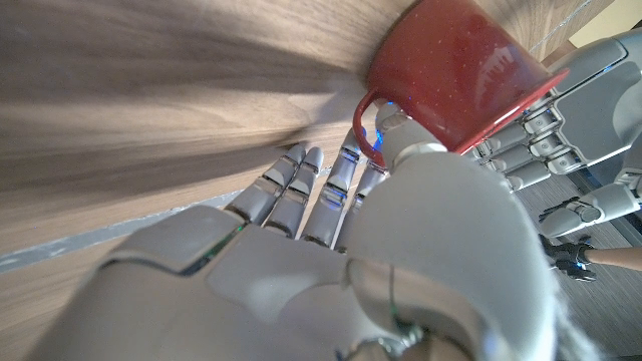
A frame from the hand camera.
Tell which is farther away: the cup near [452, 69] or the spot at pixel [189, 81]. Answer in a sentence.
Of the cup near [452, 69] and the spot at pixel [189, 81], the more remote from the camera is the cup near [452, 69].
What's the as-the-crow-flies distance from the cup near [452, 69] to the spot at pixel [313, 125]? Answer in a sentence.
The cup near [452, 69] and the spot at pixel [313, 125] sit about 3.5 inches from each other.
how far the spot at pixel [423, 115] from the spot at pixel [189, 81]
Answer in a sentence.
Between the spot at pixel [423, 115] and the spot at pixel [189, 81], the distance is 4.4 inches.
Would you say the spot at pixel [510, 13] or the spot at pixel [192, 327] is farther from the camera? Answer in a sentence.
Looking at the spot at pixel [510, 13] and the spot at pixel [192, 327], the one further back is the spot at pixel [510, 13].
Depth reading at the spot at pixel [73, 183]? Answer in a sentence.
The spot at pixel [73, 183] appears at a camera distance of 3.7 inches.
camera to the spot at pixel [313, 125] longer than camera to the spot at pixel [263, 114]?
yes
What is the true 3D distance from the spot at pixel [263, 114] to the spot at pixel [73, 183]? Answer in a sentence.
The spot at pixel [73, 183] lies at a distance from the spot at pixel [263, 114] of about 3.4 inches.
How far would I have to move to get from the spot at pixel [510, 13] to the spot at pixel [192, 327] in a straight line? Answer in a sentence.
Taking depth into account, the spot at pixel [510, 13] and the spot at pixel [192, 327] are 12.0 inches apart.
